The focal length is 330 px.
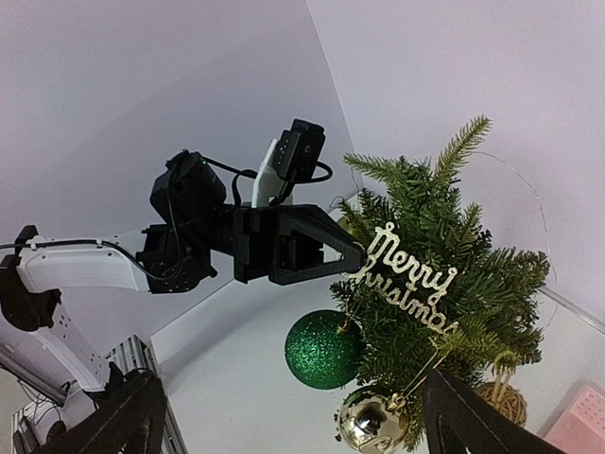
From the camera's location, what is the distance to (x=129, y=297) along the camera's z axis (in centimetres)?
68.7

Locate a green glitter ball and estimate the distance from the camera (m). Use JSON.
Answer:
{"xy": [325, 348], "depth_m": 0.264}

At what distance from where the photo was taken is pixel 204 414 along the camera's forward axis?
546mm

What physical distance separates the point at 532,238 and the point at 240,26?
0.694 m

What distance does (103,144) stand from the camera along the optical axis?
0.531 m

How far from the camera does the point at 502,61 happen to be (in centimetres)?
35.8

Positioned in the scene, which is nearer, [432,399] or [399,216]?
[432,399]

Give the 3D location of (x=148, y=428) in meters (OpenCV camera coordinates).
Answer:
(-0.045, 0.062, 0.080)

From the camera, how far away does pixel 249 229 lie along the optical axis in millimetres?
274

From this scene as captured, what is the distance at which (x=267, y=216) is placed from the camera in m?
0.273

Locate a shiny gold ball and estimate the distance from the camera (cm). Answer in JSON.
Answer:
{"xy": [366, 422], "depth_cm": 20.2}

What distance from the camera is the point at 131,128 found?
1.796 feet

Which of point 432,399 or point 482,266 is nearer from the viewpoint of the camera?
point 432,399

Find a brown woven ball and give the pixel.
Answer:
[502, 403]

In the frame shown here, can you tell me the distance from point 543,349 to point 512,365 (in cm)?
39.4

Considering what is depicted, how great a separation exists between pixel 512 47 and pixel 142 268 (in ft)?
1.818

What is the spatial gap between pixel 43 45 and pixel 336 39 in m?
0.588

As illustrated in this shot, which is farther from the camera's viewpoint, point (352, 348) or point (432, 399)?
point (352, 348)

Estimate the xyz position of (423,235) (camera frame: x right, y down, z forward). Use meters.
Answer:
(0.097, 0.006, 0.233)

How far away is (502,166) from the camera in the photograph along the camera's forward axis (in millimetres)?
470
